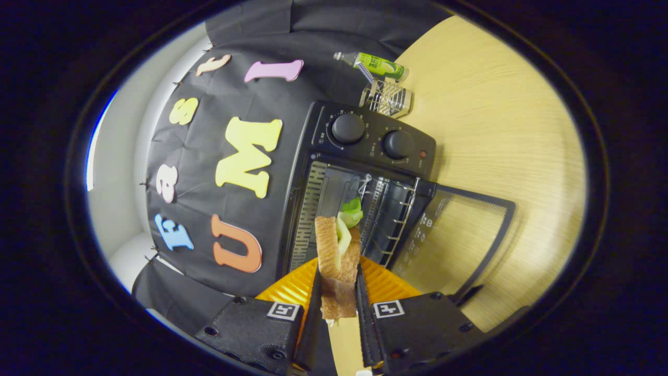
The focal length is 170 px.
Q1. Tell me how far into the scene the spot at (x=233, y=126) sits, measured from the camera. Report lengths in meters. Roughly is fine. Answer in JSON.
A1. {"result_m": 0.63}

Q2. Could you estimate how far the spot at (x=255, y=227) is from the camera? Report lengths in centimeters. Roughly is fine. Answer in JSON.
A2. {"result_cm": 65}

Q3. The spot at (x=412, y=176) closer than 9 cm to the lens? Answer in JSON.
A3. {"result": false}

